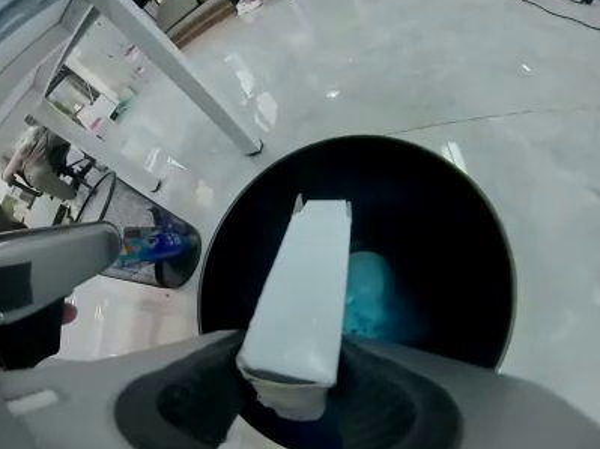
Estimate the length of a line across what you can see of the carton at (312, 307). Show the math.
Actual span ≈ 3.7 cm
Edges: (263, 290), (343, 319)
Span in pixels = √((343 - 263)² + (319 - 290)²) = 85 px
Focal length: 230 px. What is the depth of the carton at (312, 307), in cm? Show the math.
Distance from the camera = focal length · actual span / span in pixels = 230 · 3.7 / 85 = 10.0 cm
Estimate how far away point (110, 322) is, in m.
0.661
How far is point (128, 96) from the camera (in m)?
2.533
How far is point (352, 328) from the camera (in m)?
0.285
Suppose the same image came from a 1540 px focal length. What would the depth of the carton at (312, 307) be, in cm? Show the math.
Distance from the camera = focal length · actual span / span in pixels = 1540 · 3.7 / 85 = 67.0 cm
